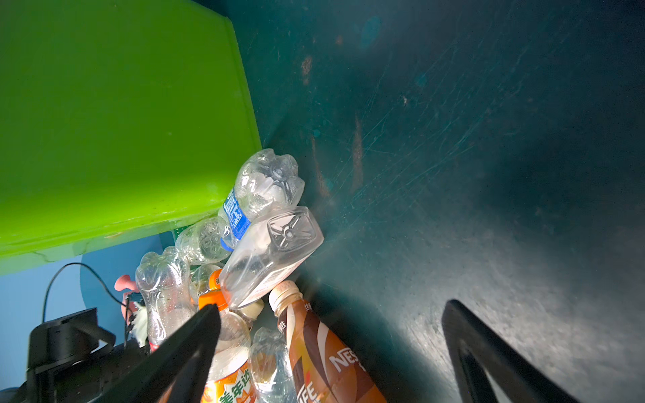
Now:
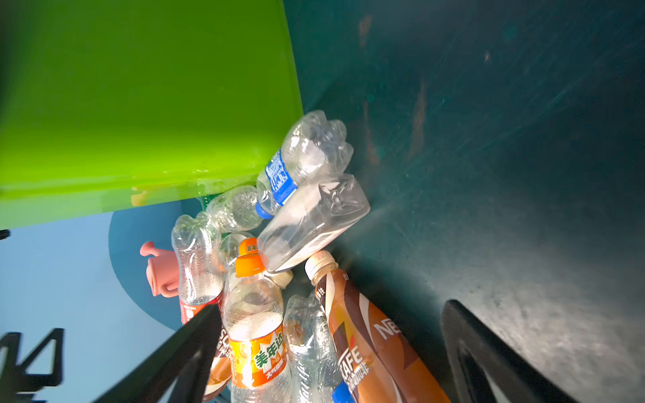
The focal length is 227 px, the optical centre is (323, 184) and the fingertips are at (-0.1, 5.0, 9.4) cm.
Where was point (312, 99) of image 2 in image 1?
[268, 132]
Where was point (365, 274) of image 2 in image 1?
[326, 302]
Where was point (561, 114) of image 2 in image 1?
[466, 154]
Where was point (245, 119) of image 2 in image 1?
[197, 160]
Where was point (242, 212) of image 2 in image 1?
[210, 245]
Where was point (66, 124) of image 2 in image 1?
out of view
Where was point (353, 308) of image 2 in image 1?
[311, 340]
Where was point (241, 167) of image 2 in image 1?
[200, 204]
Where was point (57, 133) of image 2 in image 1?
out of view
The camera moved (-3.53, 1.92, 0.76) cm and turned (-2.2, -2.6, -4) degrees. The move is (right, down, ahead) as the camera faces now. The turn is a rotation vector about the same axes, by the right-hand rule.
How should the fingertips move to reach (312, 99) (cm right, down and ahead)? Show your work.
Same point in image 1: (268, 132)
Lens distortion: small
Without the rotation = (268, 132) rotated by (2.2, 2.6, 4) degrees = (282, 120)
Shift in x = 282 - 312 = -30 px
Pixels from centre = 282 - 323 = -41 px
Depth = (focal length × move right - pixels from centre × move ahead) / shift = (227 × (-3.53) - (-41) × 0.76) / (-30) = (-801.31 - (-31.16)) / (-30) = -770.15 / (-30) = 25.7 cm
Right of the camera ≈ -1.3 cm
Down from the camera ≈ -9.0 cm
From the fingertips = (right, down, depth) - fingertips = (-1.3, -9.0, 25.7) - (-0.1, 5.0, 9.4) = (-1.2, -14.0, 16.3) cm
Between the fingers? no
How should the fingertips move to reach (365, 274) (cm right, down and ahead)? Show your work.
Same point in image 1: (326, 302)
Lens distortion: small
Without the rotation = (326, 302) rotated by (2.2, 2.6, 4) degrees = (328, 292)
Shift in x = 328 - 365 = -37 px
Pixels from centre = 328 - 323 = 5 px
Depth = (focal length × move right - pixels from centre × move ahead) / shift = (227 × (-3.53) - 5 × 0.76) / (-37) = (-801.31 - 3.8) / (-37) = -805.11 / (-37) = 21.8 cm
Right of the camera ≈ 4.0 cm
Down from the camera ≈ 8.1 cm
From the fingertips = (right, down, depth) - fingertips = (4.0, 8.1, 21.8) - (-0.1, 5.0, 9.4) = (4.1, 3.1, 12.4) cm
Between the fingers? no
